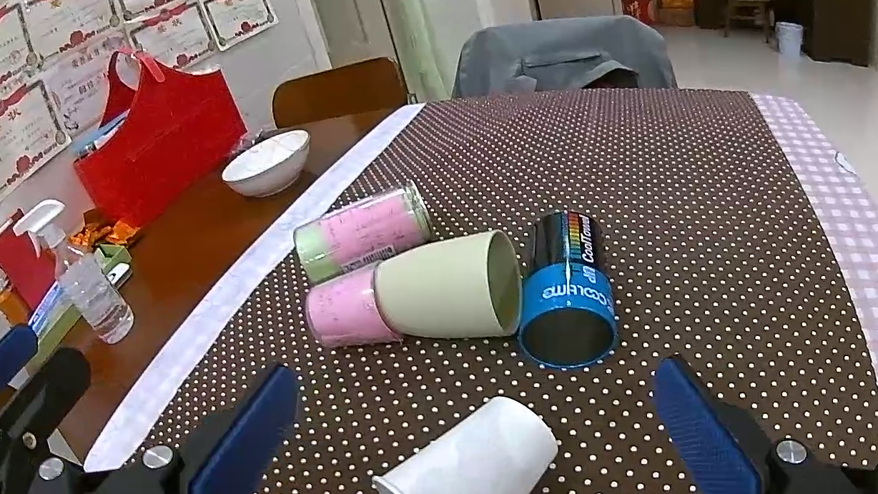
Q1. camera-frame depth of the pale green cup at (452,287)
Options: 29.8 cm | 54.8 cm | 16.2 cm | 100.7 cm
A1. 29.8 cm

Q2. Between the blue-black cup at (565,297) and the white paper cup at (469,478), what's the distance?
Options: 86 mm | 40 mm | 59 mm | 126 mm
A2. 126 mm

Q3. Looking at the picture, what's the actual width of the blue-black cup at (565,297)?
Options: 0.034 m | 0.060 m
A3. 0.060 m

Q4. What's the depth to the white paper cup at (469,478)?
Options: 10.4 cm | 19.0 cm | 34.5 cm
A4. 19.0 cm

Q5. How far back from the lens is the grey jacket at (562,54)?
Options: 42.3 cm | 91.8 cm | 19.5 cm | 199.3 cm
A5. 91.8 cm

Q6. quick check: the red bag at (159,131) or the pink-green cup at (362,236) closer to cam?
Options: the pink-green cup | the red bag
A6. the pink-green cup

